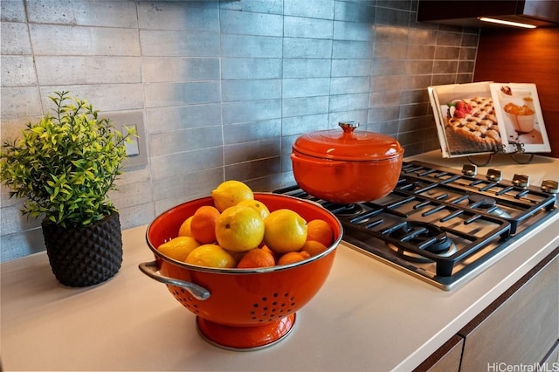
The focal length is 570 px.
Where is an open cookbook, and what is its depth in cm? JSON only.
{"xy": [488, 119], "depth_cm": 167.5}
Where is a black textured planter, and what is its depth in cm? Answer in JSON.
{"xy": [85, 251], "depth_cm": 94.9}
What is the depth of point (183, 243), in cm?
83.1
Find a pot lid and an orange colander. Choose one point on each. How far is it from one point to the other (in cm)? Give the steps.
Pot lid: pixel (348, 144), depth ~ 118.5 cm
Orange colander: pixel (242, 289), depth ~ 77.0 cm
Offset across the image ~ 29.9 cm
Depth offset = 118.5 - 77.0 = 41.5 cm
Straight-line distance = sqrt(offset across the image**2 + depth offset**2) = sqrt(29.9**2 + 41.5**2) = 51.1 cm
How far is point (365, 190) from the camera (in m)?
1.188
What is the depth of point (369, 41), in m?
1.512
